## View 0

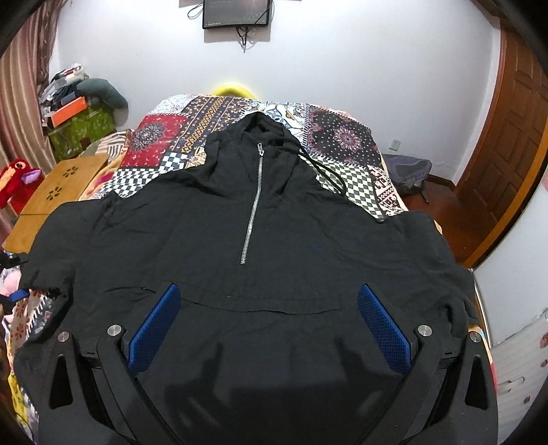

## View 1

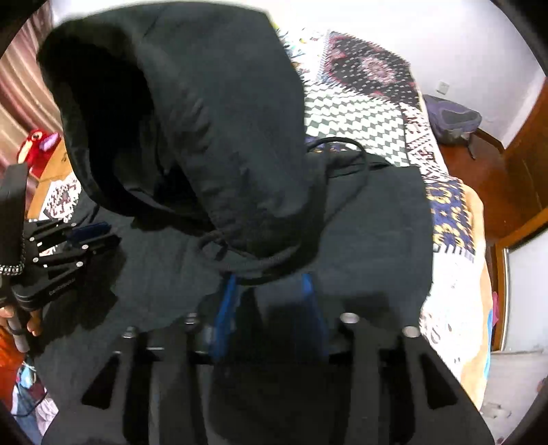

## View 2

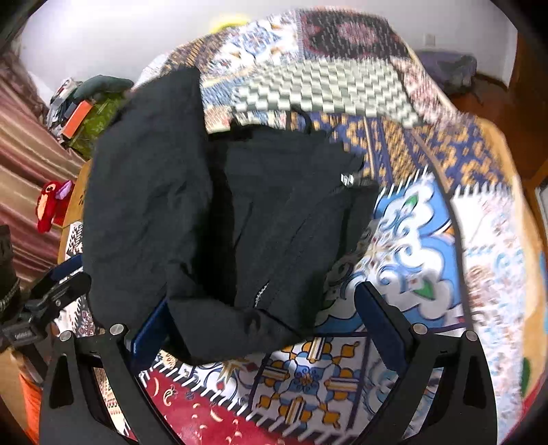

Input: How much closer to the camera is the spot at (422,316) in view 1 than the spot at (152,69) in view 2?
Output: 290 millimeters
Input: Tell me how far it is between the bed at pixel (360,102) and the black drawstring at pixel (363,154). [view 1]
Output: 186 millimeters
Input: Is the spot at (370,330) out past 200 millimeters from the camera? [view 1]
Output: no
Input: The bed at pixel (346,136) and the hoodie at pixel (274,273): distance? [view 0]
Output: 528 millimeters
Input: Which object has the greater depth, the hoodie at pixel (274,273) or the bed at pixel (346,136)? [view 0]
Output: the bed
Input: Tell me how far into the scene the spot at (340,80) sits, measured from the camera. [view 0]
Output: 1072 millimeters
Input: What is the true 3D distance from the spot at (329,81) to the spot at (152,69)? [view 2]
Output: 511 millimeters
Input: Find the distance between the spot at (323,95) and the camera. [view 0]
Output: 1171 millimeters
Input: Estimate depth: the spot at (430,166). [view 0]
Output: 1165 millimeters
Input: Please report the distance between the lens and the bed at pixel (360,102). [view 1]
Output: 327 millimeters
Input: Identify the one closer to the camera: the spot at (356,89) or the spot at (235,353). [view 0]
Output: the spot at (235,353)
